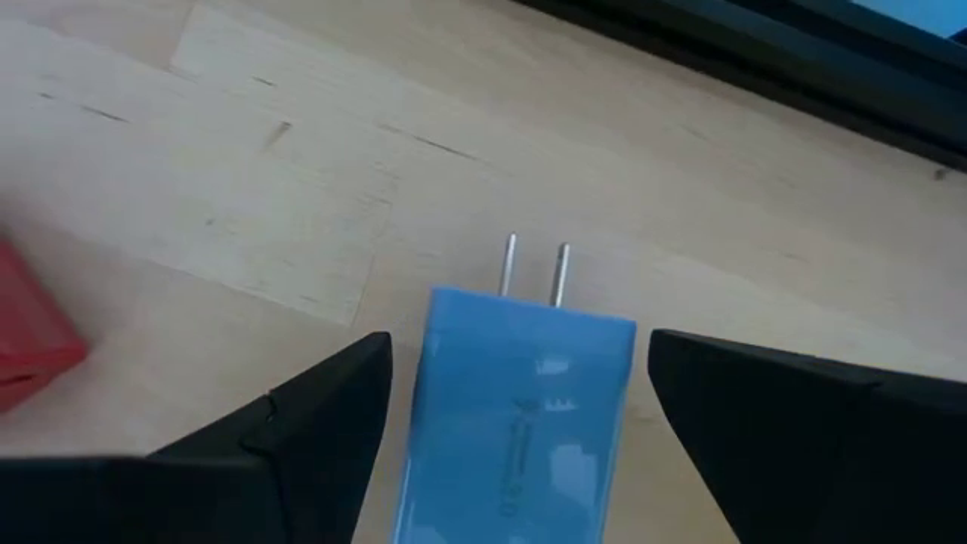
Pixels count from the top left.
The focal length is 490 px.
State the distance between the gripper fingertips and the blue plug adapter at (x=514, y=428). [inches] 0.6
